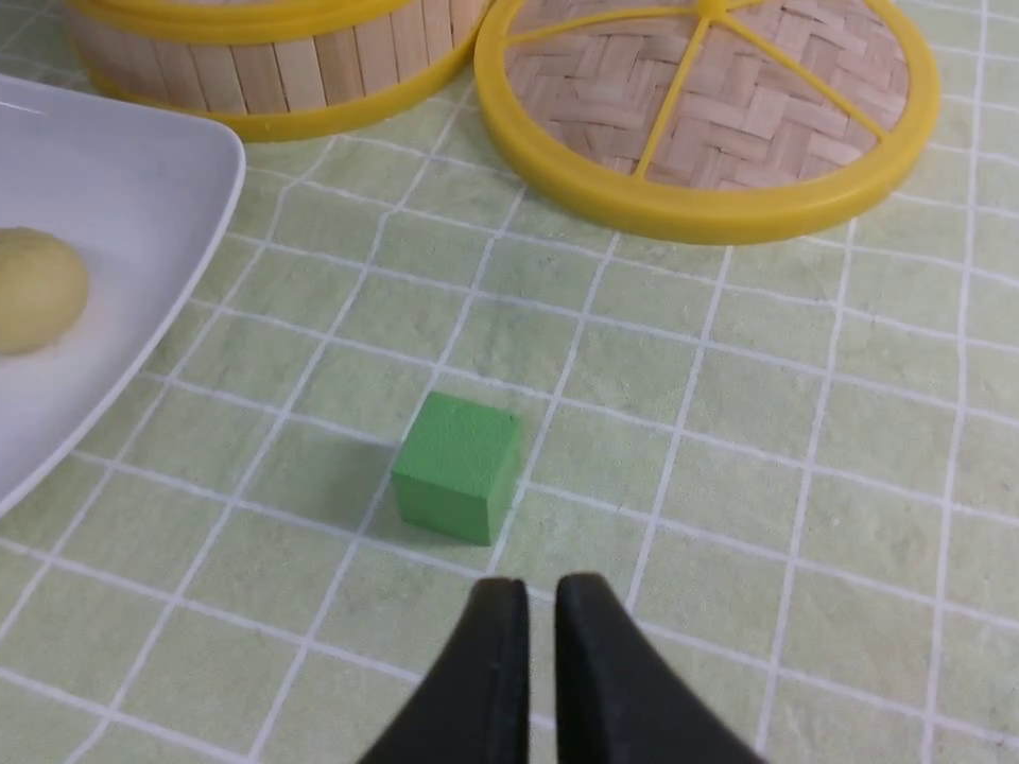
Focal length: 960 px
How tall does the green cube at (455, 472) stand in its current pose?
36 mm
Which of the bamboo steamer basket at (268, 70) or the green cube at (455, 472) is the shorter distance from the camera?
the green cube
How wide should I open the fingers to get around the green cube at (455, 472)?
42 mm
